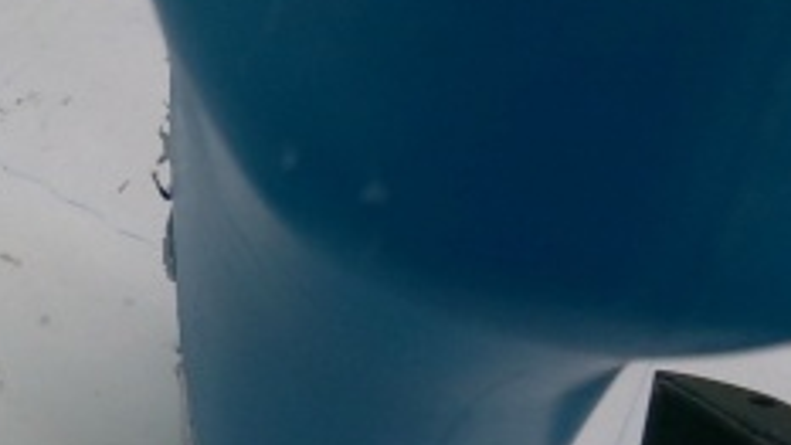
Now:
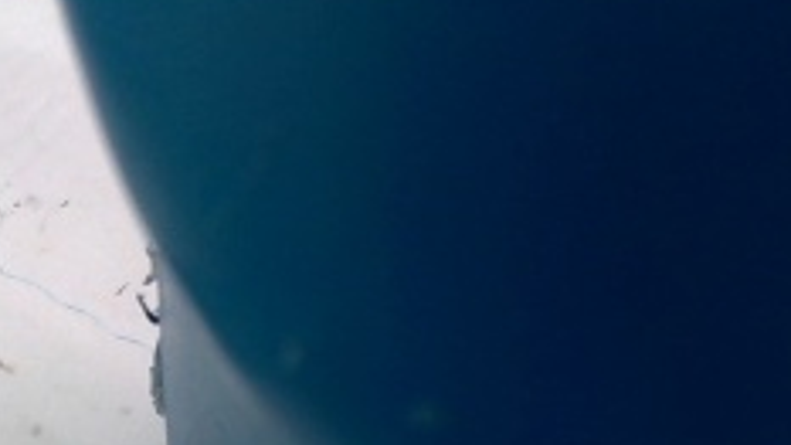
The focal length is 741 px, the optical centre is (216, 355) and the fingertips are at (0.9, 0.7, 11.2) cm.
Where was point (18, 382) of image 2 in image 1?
[26, 275]
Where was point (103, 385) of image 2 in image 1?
[107, 278]
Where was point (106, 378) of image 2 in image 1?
[110, 272]
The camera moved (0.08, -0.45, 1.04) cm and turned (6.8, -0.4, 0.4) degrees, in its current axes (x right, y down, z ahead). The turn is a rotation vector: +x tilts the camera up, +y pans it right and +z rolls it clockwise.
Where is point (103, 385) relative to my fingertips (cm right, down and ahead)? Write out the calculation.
Match in image 1: (107, 278)
Lens distortion: small
With the camera's turn undone = (107, 278) rotated by (-6.8, 0.4, -0.4) degrees = (113, 367)
Disparity in y = 367 - 385 = -18 px
Pixels from centre = 367 - 355 = 12 px
Depth = (focal length * move down - pixels from centre * move ahead) / disparity = (741 * (-0.45) - 12 * 1.04) / (-18) = (-333.45 - 12.48) / (-18) = -345.93 / (-18) = 19.2 cm
Right of the camera = (x - centre x) * depth / focal length = (103 - 216) * 19.2 / 741 = -2.9 cm
Down from the camera = (y - centre y) * depth / focal length = (385 - 355) * 19.2 / 741 = 0.8 cm
From the fingertips = (right, down, depth) - fingertips = (-2.9, 0.8, 19.2) - (0.9, 0.7, 11.2) = (-3.8, 0.1, 8.0) cm
Between the fingers? no
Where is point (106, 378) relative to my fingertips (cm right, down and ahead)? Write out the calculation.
Match in image 1: (110, 272)
Lens distortion: small
With the camera's turn undone = (110, 272) rotated by (-6.8, 0.4, -0.4) degrees = (116, 361)
Disparity in y = 361 - 378 = -17 px
Pixels from centre = 361 - 355 = 6 px
Depth = (focal length * move down - pixels from centre * move ahead) / disparity = (741 * (-0.45) - 6 * 1.04) / (-17) = (-333.45 - 6.24) / (-17) = -339.69 / (-17) = 20.0 cm
Right of the camera = (x - centre x) * depth / focal length = (106 - 216) * 20.0 / 741 = -3.0 cm
Down from the camera = (y - centre y) * depth / focal length = (378 - 355) * 20.0 / 741 = 0.6 cm
From the fingertips = (right, down, depth) - fingertips = (-3.0, 0.6, 20.0) - (0.9, 0.7, 11.2) = (-3.9, -0.1, 8.8) cm
Between the fingers? no
